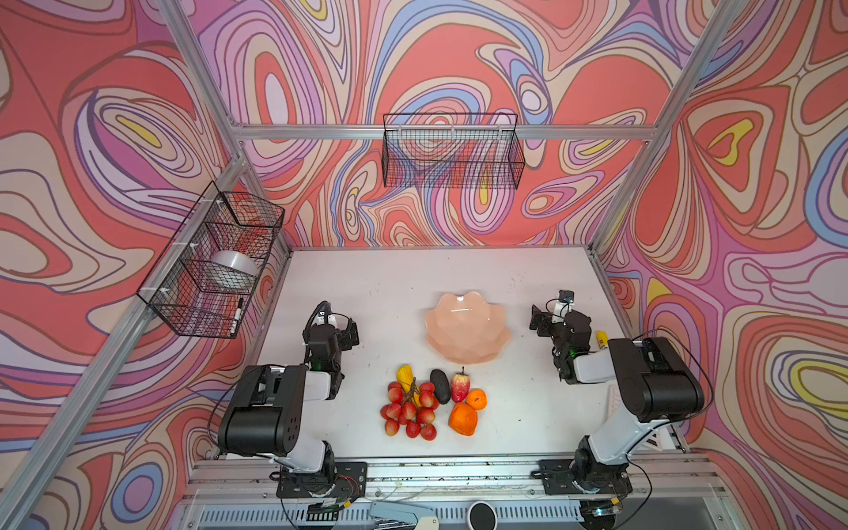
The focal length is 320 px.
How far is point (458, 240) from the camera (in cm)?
127.2
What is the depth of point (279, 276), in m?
1.21
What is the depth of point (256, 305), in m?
1.07
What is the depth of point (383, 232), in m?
1.23
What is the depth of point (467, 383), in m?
0.86
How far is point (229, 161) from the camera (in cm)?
93.5
